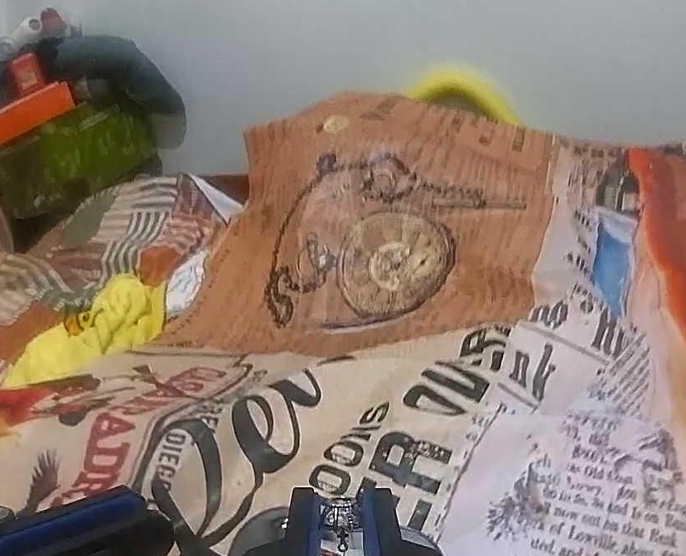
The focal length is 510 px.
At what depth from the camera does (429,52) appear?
127.9 cm

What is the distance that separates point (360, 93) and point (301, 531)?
0.76 m

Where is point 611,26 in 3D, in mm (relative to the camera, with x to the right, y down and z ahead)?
(657, -666, 1044)

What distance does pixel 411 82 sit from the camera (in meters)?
1.35

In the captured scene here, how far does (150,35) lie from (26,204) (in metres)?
0.70

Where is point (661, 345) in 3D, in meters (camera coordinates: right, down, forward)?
(0.286, 0.047, 0.393)

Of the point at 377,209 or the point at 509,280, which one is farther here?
the point at 377,209

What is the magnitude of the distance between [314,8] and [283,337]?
114.1 cm

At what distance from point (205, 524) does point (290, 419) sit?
0.09 m

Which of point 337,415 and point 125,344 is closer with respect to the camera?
point 337,415

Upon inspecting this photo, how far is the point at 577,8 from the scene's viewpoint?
105.7 centimetres

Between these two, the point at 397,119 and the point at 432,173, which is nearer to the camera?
the point at 432,173

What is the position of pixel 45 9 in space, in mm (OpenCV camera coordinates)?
(-973, -974, 1351)

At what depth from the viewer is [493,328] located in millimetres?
371

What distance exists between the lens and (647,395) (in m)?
0.33

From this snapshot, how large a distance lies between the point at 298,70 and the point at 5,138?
35.04 inches

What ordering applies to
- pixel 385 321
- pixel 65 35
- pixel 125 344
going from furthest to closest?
pixel 65 35, pixel 125 344, pixel 385 321

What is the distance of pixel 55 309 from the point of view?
78.5 centimetres

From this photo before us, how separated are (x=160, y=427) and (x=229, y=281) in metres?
0.32

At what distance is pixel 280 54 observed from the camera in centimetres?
142.6

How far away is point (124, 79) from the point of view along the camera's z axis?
1.43 metres

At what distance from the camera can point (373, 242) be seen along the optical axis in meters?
0.57

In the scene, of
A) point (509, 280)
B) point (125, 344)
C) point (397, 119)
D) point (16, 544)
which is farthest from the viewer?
point (397, 119)
